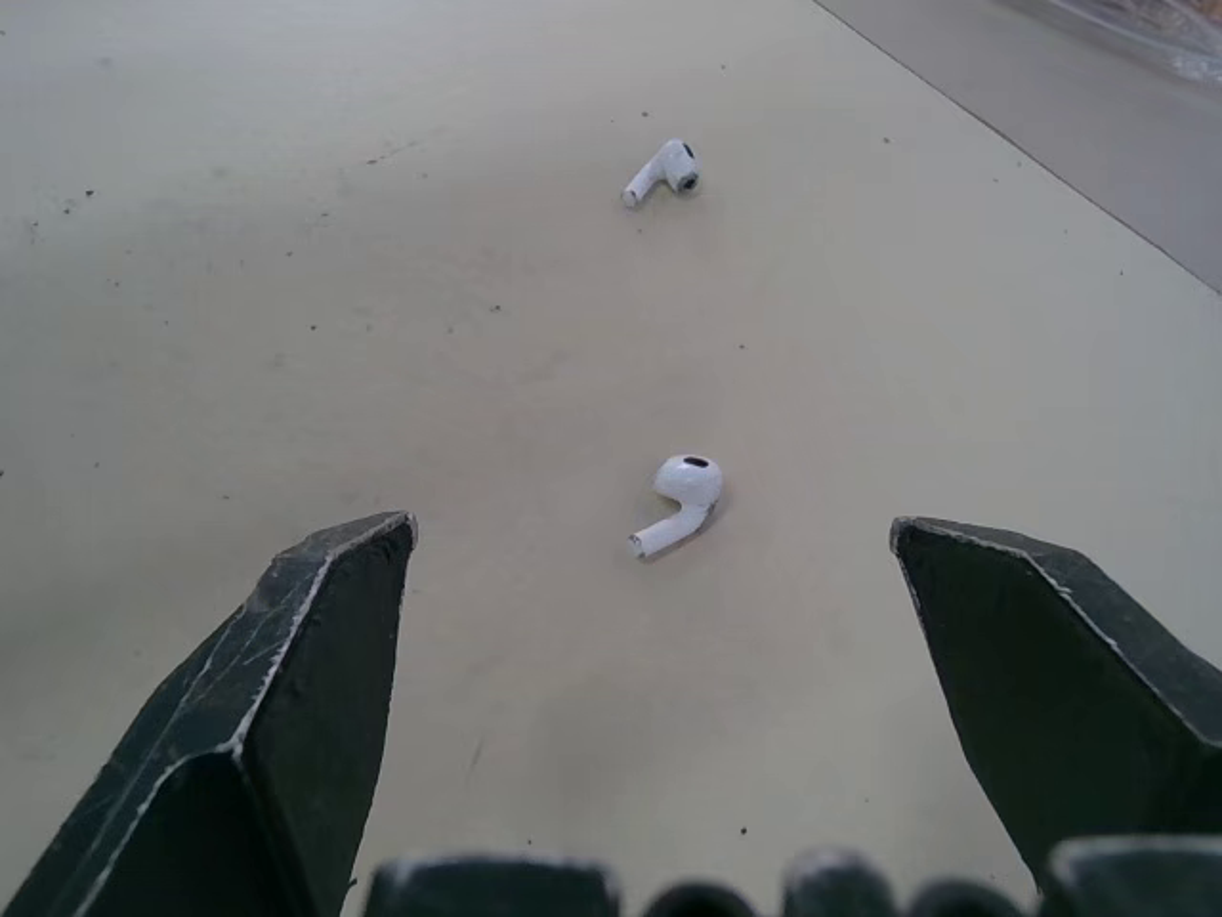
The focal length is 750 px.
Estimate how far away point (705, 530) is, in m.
0.18
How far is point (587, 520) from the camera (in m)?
0.18
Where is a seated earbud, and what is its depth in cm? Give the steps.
Pixel: (690, 478)
Edge pixels: (654, 553), (701, 458)
Apparent span = sqrt((701 - 654)^2 + (553 - 458)^2) = 106 px
Physical span ≈ 2.6 cm
Depth = focal length * physical span / apparent span = 750 * 2.6 / 106 = 18.4 cm
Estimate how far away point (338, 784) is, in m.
0.07
